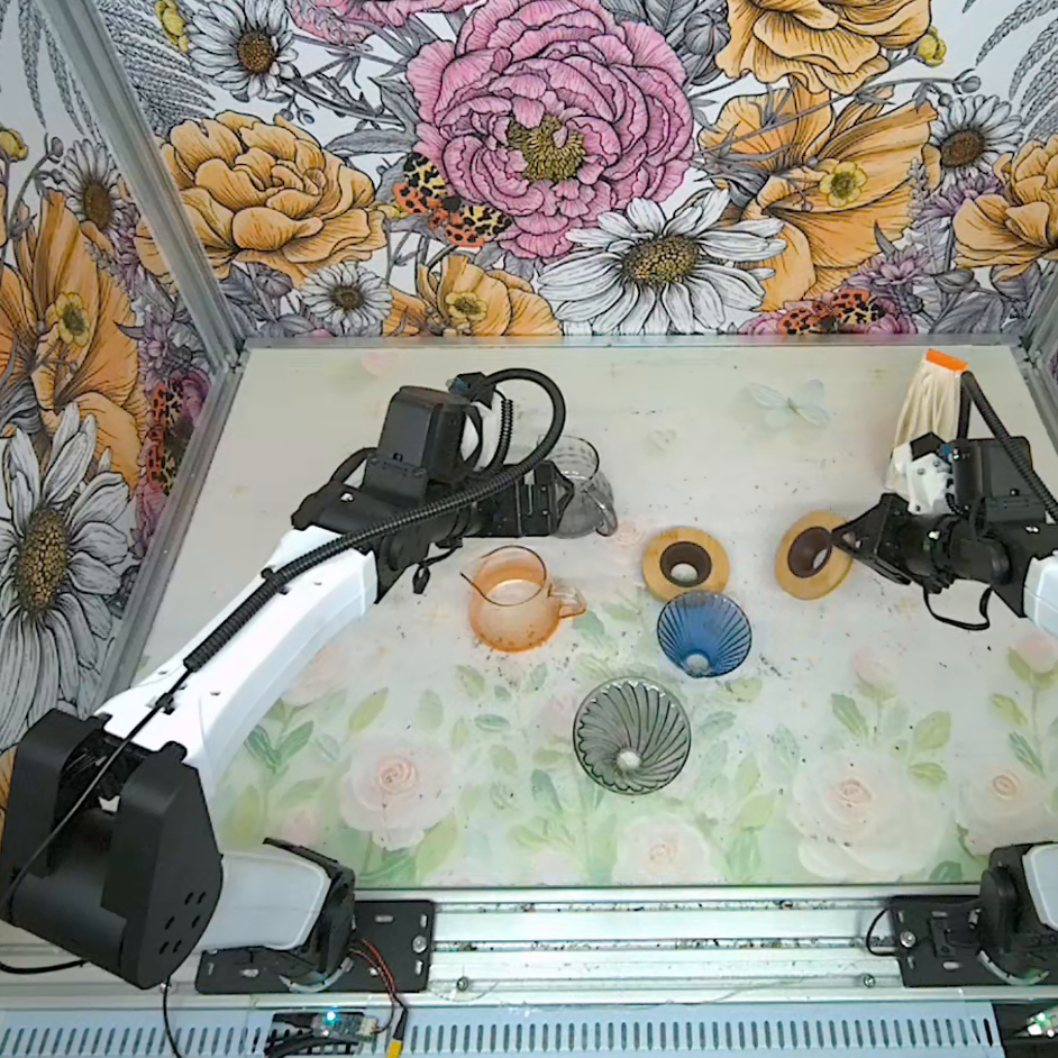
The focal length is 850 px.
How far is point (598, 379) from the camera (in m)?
1.21
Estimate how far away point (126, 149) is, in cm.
99.7
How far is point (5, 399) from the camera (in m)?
0.81
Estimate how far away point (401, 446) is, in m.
0.64
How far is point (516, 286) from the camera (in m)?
1.21
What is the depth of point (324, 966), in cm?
67.2
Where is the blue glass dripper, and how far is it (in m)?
(694, 628), 0.909 m
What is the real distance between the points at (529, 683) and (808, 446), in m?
0.48
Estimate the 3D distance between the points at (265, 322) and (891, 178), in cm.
89.4
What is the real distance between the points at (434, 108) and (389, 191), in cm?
13.6
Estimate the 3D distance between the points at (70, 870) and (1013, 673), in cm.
86.6
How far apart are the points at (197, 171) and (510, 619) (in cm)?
67.5
